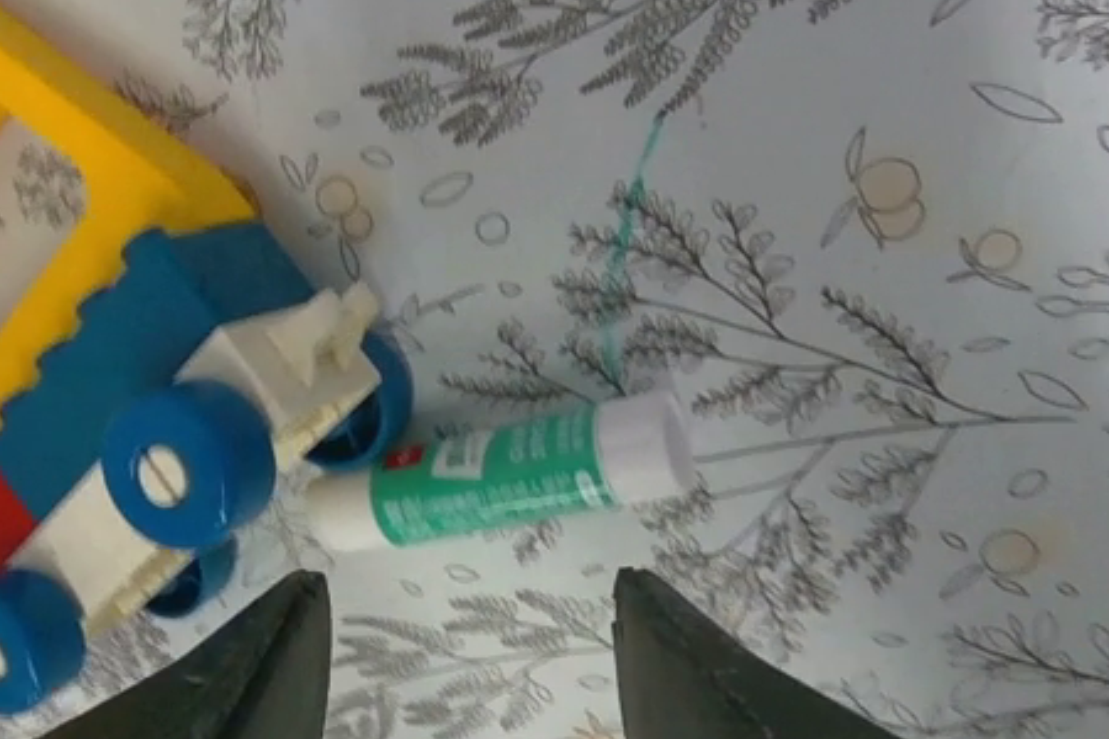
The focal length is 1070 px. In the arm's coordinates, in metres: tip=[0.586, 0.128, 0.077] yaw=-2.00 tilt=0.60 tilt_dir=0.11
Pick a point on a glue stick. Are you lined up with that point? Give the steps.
Glue stick: at (600, 456)
Where the gripper would land if lowered straight down: (561, 474)
Offset right in the picture ≈ 0.007 m
Offset up in the picture ≈ 0.003 m
Picture right, in the arm's axes = (cos(yaw), sin(yaw)) = (cos(-2.00), sin(-2.00)) = (-0.416, -0.909)
Picture up, in the arm's axes = (-sin(yaw), cos(yaw)) = (0.909, -0.416)
Move = offset right × picture right + offset up × picture up = 0.007 × (-0.416, -0.909) + 0.003 × (0.909, -0.416) = (0.000, -0.008) m
Goal = tip + move = (0.586, 0.128) + (0.000, -0.008) = (0.586, 0.120) m
Distance to move = √(0.000² + (-0.008)²) = 0.008 m
Lined up (within 0.02 m)? 0.008 < 0.02, so yes
